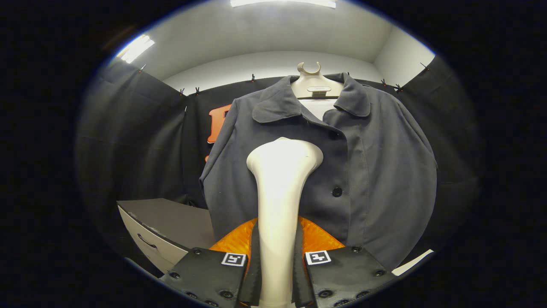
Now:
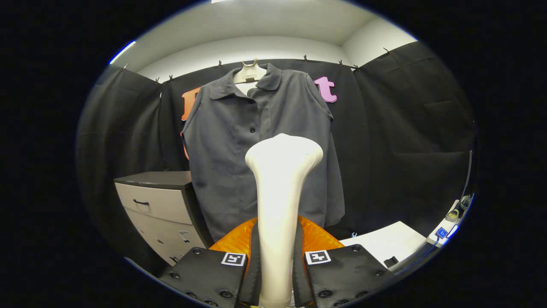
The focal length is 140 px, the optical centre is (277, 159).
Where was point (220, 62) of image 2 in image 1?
[253, 76]
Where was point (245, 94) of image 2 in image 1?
[320, 119]
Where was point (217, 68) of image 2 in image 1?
[250, 83]
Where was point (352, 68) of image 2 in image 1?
[395, 88]
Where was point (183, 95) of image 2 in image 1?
[211, 112]
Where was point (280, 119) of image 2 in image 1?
[380, 171]
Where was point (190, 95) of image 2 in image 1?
[219, 113]
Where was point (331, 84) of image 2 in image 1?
hidden
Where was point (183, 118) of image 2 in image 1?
[209, 140]
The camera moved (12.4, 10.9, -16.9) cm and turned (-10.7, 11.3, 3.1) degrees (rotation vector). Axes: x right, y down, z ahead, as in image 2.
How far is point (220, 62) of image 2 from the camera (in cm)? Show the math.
Match in image 1: (253, 76)
Lens distortion: too large to triangulate
Depth ~ 95.8 cm
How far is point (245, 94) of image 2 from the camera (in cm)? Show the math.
Match in image 1: (320, 119)
Lens distortion: too large to triangulate
Depth ~ 38.6 cm
